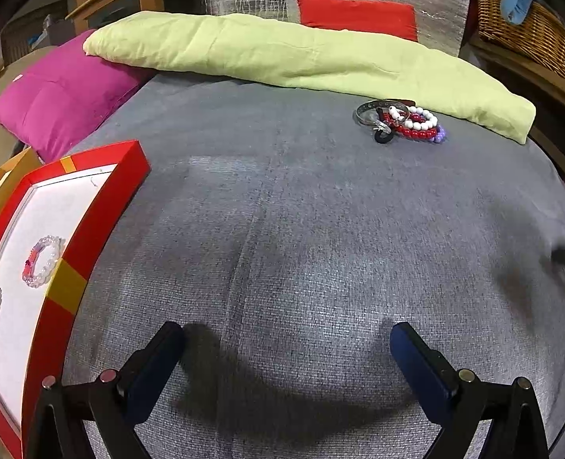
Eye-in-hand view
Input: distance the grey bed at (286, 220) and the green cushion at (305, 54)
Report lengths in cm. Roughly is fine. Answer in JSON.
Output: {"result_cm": 29}
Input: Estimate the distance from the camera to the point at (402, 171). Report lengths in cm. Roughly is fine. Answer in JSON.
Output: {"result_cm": 19}
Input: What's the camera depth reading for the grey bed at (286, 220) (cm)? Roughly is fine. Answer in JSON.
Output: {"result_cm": 15}
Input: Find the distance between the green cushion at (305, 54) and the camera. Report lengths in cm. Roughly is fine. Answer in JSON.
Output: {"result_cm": 29}
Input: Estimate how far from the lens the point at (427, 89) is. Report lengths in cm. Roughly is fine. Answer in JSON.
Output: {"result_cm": 30}
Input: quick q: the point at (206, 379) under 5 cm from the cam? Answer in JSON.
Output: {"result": false}
